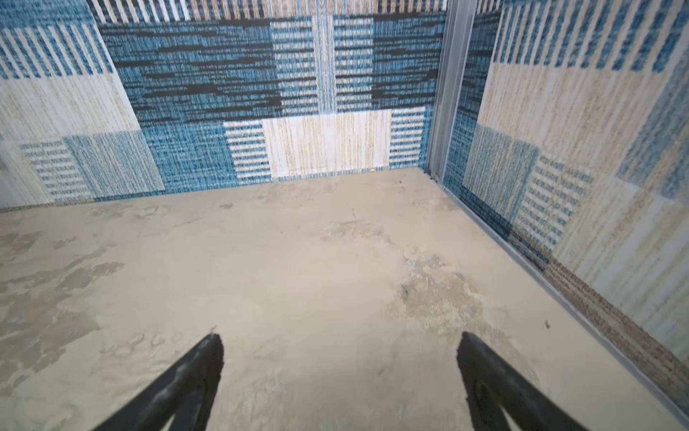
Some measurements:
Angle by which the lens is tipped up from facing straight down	57°
